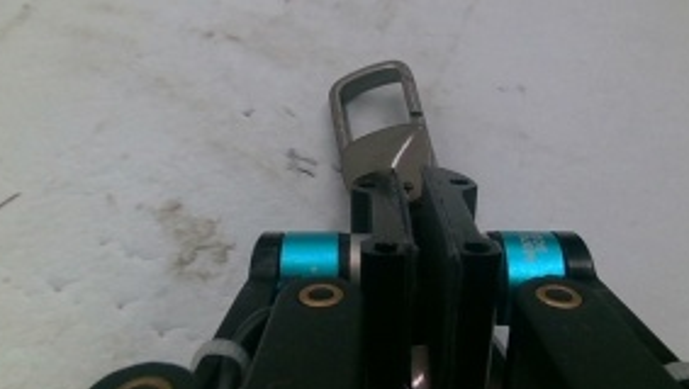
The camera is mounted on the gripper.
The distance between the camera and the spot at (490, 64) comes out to 14 cm.
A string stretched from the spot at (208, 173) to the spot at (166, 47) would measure 5 cm.
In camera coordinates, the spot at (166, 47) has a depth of 15 cm.
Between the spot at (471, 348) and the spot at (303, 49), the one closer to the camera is the spot at (471, 348).
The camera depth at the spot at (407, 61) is 15 cm.
